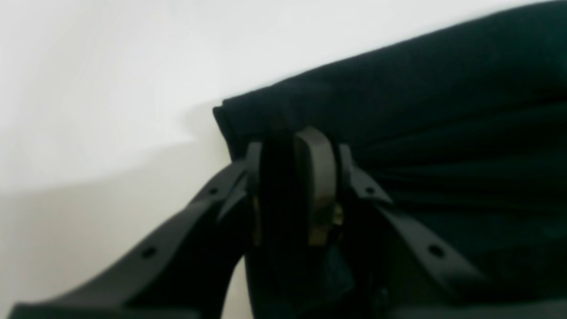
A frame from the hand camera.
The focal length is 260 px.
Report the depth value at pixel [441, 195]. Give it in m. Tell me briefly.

From where the picture was taken, pixel [441, 195] is about 0.116 m away.

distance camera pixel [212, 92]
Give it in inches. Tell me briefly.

The range from the camera to pixel [212, 92] is 4.7 in.

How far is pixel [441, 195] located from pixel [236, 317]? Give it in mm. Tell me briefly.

In the real scene, pixel [441, 195] and pixel [236, 317] are separated by 123 mm, point to point.

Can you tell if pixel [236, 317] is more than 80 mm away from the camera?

Yep.

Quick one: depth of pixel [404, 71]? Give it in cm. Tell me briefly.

From the viewpoint of this photo, pixel [404, 71] is 11.4 cm away.

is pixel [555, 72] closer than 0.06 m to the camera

Nope.

